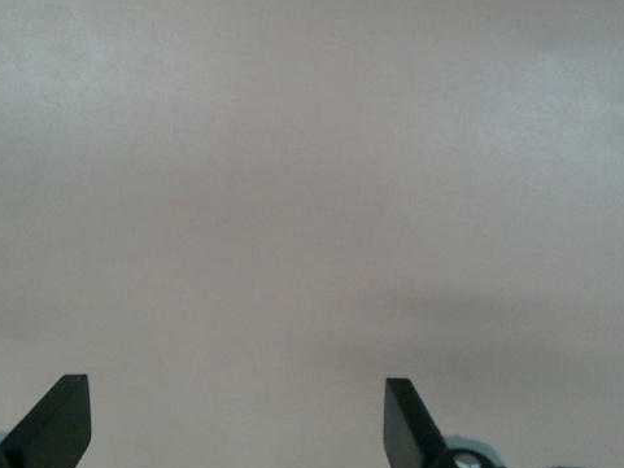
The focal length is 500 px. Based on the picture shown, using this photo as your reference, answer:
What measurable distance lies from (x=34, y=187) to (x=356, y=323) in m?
0.422

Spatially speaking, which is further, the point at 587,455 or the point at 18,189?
the point at 587,455

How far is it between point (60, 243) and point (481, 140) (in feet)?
1.709

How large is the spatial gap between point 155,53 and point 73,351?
0.376 metres

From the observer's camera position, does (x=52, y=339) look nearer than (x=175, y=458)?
Yes

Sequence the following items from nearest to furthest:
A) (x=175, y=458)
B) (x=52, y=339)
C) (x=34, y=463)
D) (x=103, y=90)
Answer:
(x=34, y=463) < (x=103, y=90) < (x=52, y=339) < (x=175, y=458)

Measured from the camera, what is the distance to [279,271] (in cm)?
61.3

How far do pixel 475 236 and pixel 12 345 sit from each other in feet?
1.919

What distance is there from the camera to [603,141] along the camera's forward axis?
62.4cm

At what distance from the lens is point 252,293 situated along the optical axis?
614 mm

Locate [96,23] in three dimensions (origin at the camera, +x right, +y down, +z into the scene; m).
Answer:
(-0.247, -0.242, 0.547)

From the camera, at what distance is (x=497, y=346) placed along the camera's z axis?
0.654 metres

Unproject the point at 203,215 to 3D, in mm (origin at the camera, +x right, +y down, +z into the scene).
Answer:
(-131, -22, 594)

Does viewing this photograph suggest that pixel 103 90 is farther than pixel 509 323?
No

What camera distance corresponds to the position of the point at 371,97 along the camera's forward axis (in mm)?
590

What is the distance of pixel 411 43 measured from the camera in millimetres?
584

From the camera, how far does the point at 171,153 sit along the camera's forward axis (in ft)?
1.899

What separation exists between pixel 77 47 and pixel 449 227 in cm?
48.9

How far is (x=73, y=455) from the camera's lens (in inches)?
5.37

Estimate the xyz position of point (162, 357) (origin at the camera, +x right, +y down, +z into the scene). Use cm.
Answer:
(-18.5, 15.2, 61.7)

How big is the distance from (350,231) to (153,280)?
246 mm

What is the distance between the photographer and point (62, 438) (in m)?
0.129

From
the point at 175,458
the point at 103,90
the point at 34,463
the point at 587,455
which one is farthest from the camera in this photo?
the point at 587,455
